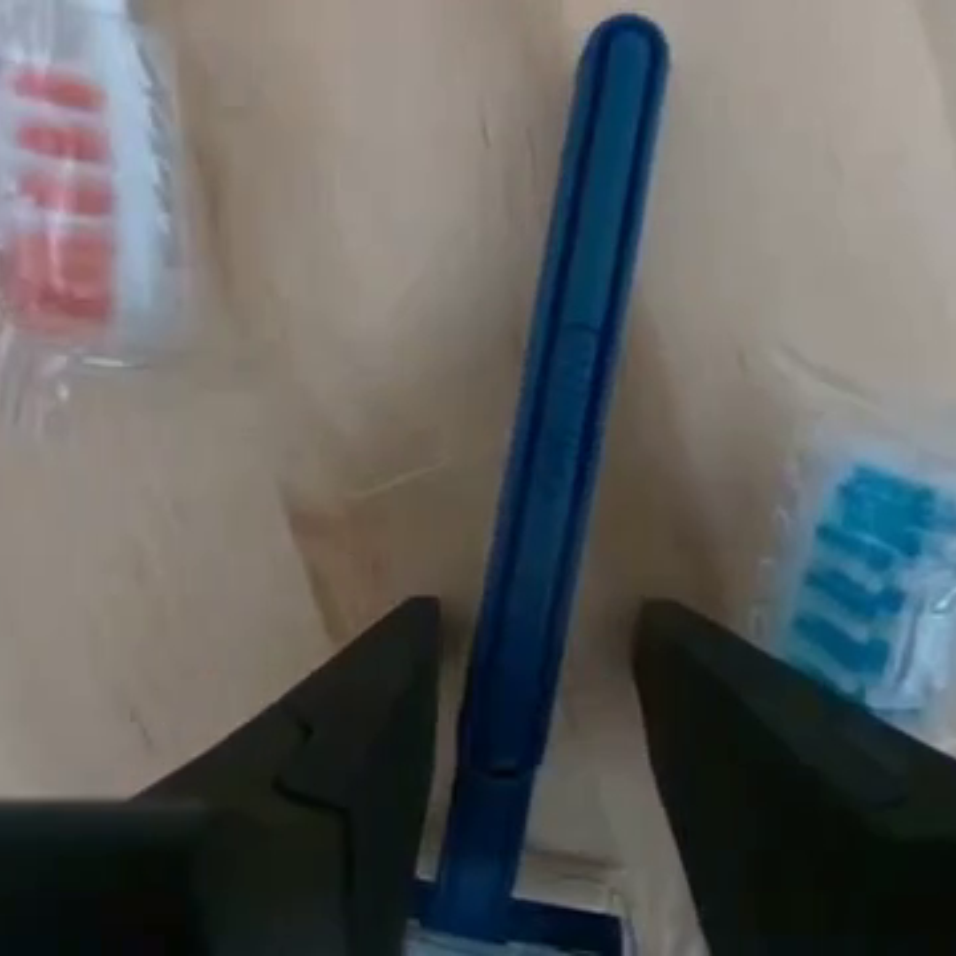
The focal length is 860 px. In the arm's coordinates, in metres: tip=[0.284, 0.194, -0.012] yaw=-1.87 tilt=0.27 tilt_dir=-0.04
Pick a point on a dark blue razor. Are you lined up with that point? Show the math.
Dark blue razor: at (556, 428)
Where the gripper would land: (559, 631)
Gap right in the image ≈ -0.001 m
Gap up in the image ≈ 0.027 m
Image right, in the arm's axes = (cos(yaw), sin(yaw)) = (cos(-1.87), sin(-1.87)) = (-0.295, -0.956)
Image up, in the arm's axes = (-sin(yaw), cos(yaw)) = (0.956, -0.295)
Move = gap right × image right + gap up × image up = -0.001 × (-0.295, -0.956) + 0.027 × (0.956, -0.295) = (0.026, -0.007) m
Goal = tip + move = (0.284, 0.194) + (0.026, -0.007) = (0.310, 0.187) m
Distance to move = √(0.026² + (-0.007)²) = 0.027 m
Lined up (within 0.02 m)? 0.027 ≥ 0.02, so no
